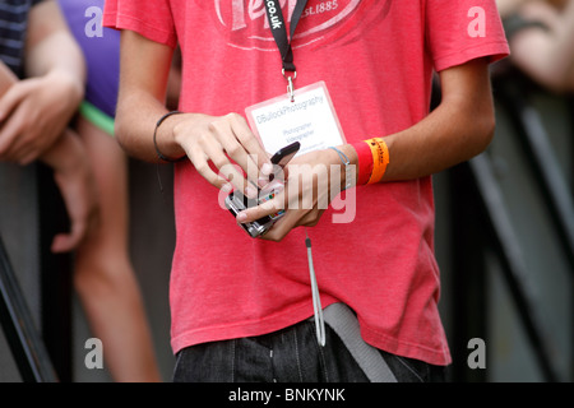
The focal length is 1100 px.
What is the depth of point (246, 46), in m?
1.586
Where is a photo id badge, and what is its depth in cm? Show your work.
Position in the image: (297, 120)
Opposite edges: (249, 121), (338, 120)
Apparent size = √((338 - 249)² + (121 - 120)²) = 89 px
Actual size ≈ 12.4 cm
Distance = focal length · actual size / apparent size = 1100 · 12.4 / 89 = 153.3 cm
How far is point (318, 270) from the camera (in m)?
1.548
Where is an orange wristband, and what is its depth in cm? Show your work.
Position in the image: (378, 158)
Opposite edges: (378, 138), (378, 181)
Apparent size = 181 - 138 = 43 px
Actual size ≈ 6.0 cm
Distance = focal length · actual size / apparent size = 1100 · 6.0 / 43 = 153.5 cm
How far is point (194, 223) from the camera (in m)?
1.593
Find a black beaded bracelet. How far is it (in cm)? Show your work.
Position in the image: (154, 139)
Opposite edges: (163, 115), (166, 161)
Apparent size = √((166 - 163)² + (161 - 115)²) = 46 px
Actual size ≈ 6.6 cm
Distance = focal length · actual size / apparent size = 1100 · 6.6 / 46 = 157.8 cm
